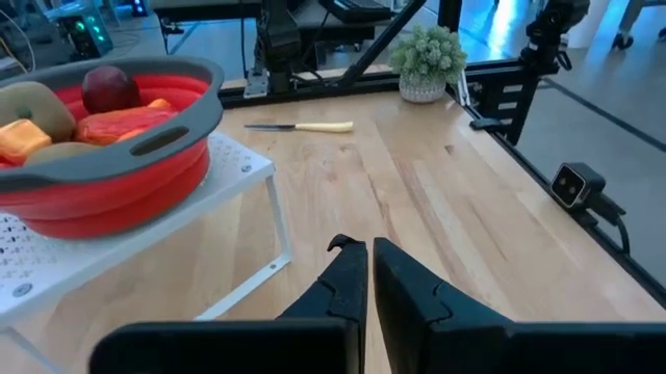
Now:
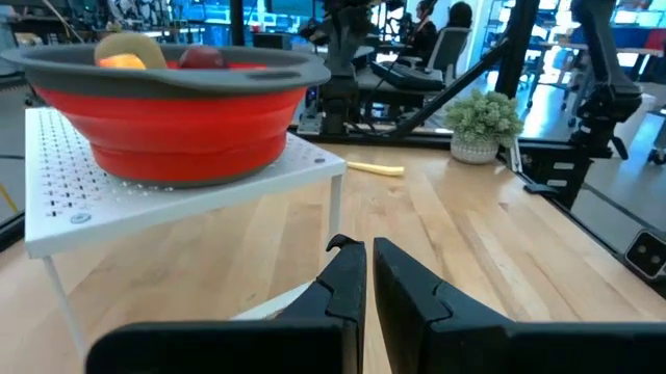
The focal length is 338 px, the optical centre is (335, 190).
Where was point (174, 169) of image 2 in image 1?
[100, 224]
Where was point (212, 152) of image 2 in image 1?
[131, 202]
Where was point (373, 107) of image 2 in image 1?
[323, 45]
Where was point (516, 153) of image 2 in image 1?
[463, 85]
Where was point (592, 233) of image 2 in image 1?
[528, 165]
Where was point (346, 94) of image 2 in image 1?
[286, 51]
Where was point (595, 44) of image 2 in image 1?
out of view
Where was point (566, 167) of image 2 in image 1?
[515, 89]
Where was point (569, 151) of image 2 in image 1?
[517, 72]
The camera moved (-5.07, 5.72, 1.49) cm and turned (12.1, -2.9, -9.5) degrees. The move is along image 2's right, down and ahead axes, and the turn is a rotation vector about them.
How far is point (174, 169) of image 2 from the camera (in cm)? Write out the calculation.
Match in image 1: (100, 224)
Lens distortion: small
With the camera's turn undone = (100, 224) rotated by (-12.1, 2.9, 9.5) degrees = (109, 257)
Parallax in y = 257 − 169 = 88 px
Pixels from centre = 257 − 190 = 67 px
Depth = (focal length × move down − pixels from centre × move ahead) ÷ parallax = (338 × 5.72 − 67 × 1.49) ÷ 88 = (1933.36 − 99.83) ÷ 88 = 1833.53 ÷ 88 = 20.8 cm
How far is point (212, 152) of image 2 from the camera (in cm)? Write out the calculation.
Match in image 1: (131, 202)
Lens distortion: small
With the camera's turn undone = (131, 202) rotated by (-12.1, 2.9, 9.5) degrees = (145, 241)
Parallax in y = 241 − 152 = 89 px
Pixels from centre = 241 − 190 = 51 px
Depth = (focal length × move down − pixels from centre × move ahead) ÷ parallax = (338 × 5.72 − 51 × 1.49) ÷ 89 = (1933.36 − 75.99) ÷ 89 = 1857.37 ÷ 89 = 20.9 cm
